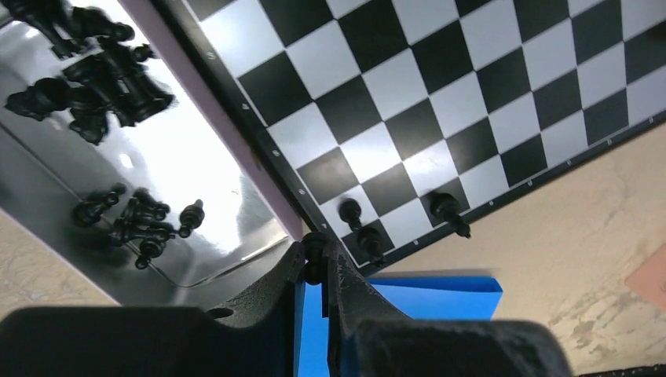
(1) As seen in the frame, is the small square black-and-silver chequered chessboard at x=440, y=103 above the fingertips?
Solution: yes
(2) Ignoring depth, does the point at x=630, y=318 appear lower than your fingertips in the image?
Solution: yes
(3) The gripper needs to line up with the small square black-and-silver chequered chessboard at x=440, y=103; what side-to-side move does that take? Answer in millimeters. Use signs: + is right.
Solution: 72
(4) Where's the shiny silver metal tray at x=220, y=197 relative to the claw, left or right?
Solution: left
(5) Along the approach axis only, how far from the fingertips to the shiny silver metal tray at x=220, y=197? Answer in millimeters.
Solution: 72
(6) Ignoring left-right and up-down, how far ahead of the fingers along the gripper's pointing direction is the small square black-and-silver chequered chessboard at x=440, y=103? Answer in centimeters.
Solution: 10.1
